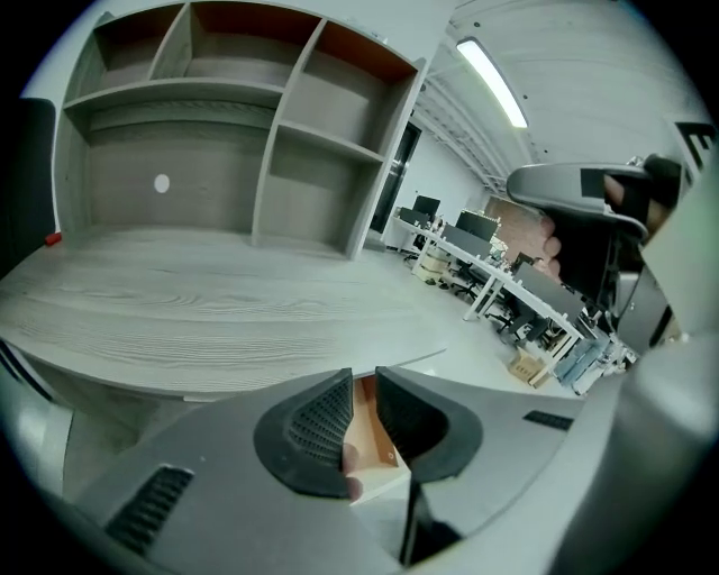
camera to the surface at [474, 215] distance pls
Give it in feet.
6.5 feet
When you look at this picture and think about how far things are from the camera, which would you say is nearer, the surface at [458, 318] or the surface at [408, 237]?
the surface at [458, 318]
How much further from the lens than the surface at [224, 367] is the surface at [400, 178]? Give it in feet.
9.4 feet
Depth reading at the surface at [256, 358]? Give it in feet.
0.5 feet
From this vantage point, how far off is the surface at [451, 203]? Give it in feet.
11.9 feet
Estimate the real-world distance between the surface at [451, 203] and the surface at [400, 178]. Give it in feet.
5.1 feet
